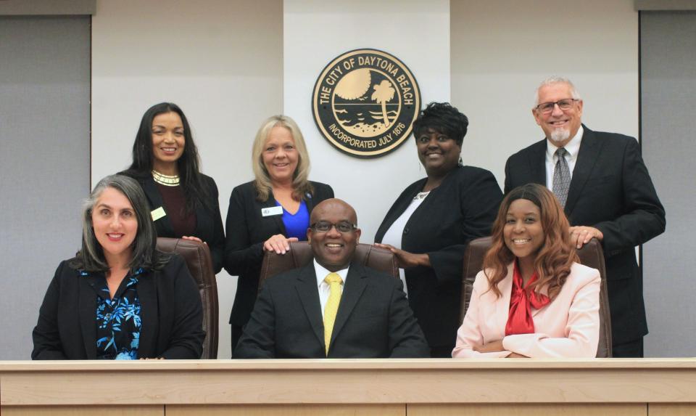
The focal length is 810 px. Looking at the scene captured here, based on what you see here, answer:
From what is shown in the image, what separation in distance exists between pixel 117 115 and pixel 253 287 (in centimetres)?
187

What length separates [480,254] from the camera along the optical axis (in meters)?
3.23

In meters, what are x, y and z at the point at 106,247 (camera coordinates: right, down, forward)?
(-0.88, 0.15, 2.95)

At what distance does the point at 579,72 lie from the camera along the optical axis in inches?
194

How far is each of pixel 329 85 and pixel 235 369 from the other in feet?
8.05

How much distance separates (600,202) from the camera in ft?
10.8

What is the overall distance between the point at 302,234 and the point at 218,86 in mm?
1704

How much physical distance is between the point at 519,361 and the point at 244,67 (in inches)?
127

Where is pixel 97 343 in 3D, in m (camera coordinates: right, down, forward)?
(-0.88, 0.47, 2.83)

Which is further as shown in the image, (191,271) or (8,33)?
(8,33)

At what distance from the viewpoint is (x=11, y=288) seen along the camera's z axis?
15.9ft

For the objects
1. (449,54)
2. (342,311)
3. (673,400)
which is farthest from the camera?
(449,54)

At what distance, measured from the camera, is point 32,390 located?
2215 mm

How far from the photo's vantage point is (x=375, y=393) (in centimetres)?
220

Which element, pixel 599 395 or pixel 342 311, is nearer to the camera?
pixel 599 395

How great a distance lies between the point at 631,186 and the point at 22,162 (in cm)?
350

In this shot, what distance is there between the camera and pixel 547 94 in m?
3.43

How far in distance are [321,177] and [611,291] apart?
1.78 m

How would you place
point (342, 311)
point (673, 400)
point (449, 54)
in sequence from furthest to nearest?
1. point (449, 54)
2. point (342, 311)
3. point (673, 400)

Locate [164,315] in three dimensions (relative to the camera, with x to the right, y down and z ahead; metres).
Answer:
(-0.66, 0.39, 2.90)

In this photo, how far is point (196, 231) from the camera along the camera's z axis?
3.51 metres

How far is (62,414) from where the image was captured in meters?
2.22
